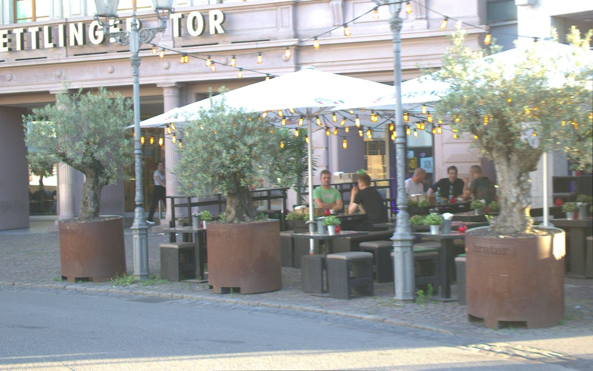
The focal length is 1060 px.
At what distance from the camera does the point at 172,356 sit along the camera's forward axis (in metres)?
8.71

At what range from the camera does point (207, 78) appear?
75.8 ft

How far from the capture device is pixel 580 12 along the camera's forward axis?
19820mm

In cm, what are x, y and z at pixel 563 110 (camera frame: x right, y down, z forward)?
(247, -65, 972)

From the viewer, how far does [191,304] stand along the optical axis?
12.8 meters

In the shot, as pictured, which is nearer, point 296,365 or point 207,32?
point 296,365

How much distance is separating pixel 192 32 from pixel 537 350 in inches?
618

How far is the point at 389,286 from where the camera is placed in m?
13.6

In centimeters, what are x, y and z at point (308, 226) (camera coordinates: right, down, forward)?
(20, 67, 1593)

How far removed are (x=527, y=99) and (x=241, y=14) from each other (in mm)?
13822

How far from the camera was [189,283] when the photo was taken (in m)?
14.5

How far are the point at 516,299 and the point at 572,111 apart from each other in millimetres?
1828

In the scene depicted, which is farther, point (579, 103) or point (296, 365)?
point (579, 103)

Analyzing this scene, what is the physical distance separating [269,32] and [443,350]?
14309mm

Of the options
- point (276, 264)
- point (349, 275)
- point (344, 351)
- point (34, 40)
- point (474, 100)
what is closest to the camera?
point (344, 351)

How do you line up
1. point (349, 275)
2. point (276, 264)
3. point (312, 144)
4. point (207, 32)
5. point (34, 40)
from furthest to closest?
point (34, 40)
point (207, 32)
point (312, 144)
point (276, 264)
point (349, 275)

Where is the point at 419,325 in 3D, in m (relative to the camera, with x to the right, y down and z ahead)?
(1.23, 1.40, 10.38)

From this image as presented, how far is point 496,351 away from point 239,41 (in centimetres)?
1487

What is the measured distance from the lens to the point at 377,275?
1262cm

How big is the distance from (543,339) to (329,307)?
3.00 m

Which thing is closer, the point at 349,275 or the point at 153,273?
the point at 349,275

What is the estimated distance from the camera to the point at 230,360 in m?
8.54

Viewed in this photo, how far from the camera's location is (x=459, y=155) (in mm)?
20922
